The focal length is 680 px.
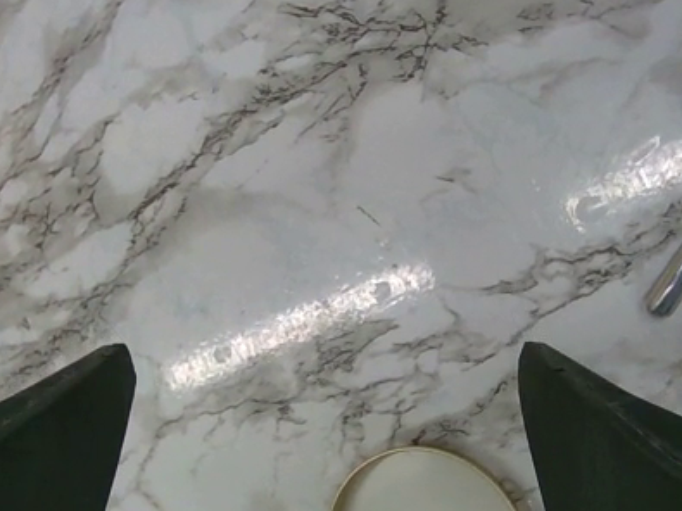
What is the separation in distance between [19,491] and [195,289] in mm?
231

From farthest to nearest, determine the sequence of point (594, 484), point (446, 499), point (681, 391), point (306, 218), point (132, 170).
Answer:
point (132, 170)
point (306, 218)
point (446, 499)
point (681, 391)
point (594, 484)

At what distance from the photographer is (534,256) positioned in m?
0.271

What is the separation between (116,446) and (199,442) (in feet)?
0.634

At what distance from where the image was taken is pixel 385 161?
29.5 centimetres

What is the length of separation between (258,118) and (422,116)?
79mm

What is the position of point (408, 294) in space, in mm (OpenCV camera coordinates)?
(29, 17, 290)

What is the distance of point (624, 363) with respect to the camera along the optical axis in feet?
0.846

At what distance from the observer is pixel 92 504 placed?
12.6 centimetres

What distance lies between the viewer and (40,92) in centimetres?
36.6

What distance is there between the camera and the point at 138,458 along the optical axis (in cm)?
33.7

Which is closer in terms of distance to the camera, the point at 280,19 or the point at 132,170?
the point at 280,19

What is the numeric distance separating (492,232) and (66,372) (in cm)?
19.3

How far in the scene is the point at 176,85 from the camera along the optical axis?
1.100 ft

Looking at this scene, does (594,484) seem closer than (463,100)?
Yes

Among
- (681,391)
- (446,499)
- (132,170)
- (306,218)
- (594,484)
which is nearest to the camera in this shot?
(594,484)

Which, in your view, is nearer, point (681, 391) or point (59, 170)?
point (681, 391)

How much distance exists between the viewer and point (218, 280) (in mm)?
323

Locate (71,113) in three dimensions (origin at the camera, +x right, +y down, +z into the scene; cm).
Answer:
(-14.1, -7.5, 35.8)

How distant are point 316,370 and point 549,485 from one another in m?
0.186

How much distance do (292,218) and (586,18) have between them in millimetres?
148

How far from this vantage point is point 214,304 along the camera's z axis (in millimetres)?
323

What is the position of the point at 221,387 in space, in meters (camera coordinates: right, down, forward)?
(-0.056, 0.063, 0.321)
